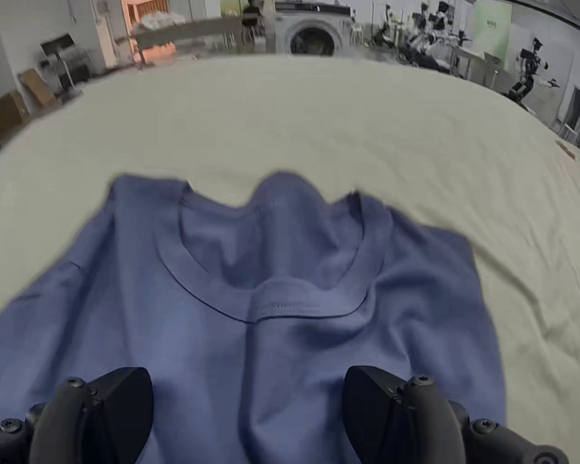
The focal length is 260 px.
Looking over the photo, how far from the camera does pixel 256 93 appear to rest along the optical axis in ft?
1.327

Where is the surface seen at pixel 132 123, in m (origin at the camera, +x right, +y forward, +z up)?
(-0.223, 0.315, 0.166)

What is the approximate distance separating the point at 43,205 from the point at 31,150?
0.245 metres

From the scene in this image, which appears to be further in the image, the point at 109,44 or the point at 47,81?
the point at 109,44

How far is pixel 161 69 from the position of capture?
24.89 inches

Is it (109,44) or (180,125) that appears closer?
(180,125)

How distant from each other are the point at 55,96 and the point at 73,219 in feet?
20.109

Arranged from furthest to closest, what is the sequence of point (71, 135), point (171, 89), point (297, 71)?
point (297, 71) → point (171, 89) → point (71, 135)

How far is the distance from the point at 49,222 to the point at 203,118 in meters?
0.233

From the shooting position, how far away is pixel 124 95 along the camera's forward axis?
17.48 inches

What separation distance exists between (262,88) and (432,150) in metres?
0.304

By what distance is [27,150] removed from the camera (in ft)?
0.933

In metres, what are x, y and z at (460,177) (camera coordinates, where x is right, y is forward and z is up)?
(0.207, 0.271, 0.067)

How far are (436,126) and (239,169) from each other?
35.3 cm

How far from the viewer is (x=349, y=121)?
339 mm

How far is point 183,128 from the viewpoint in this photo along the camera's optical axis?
0.295 meters

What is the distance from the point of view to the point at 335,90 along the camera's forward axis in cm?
44.6

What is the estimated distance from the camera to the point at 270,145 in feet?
0.881

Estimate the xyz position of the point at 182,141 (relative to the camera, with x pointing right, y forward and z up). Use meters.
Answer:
(-0.119, 0.270, 0.106)

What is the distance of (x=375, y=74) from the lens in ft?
2.040

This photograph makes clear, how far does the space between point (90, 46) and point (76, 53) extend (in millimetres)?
534

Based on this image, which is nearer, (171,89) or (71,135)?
(71,135)

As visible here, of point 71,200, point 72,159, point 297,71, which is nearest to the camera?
point 71,200
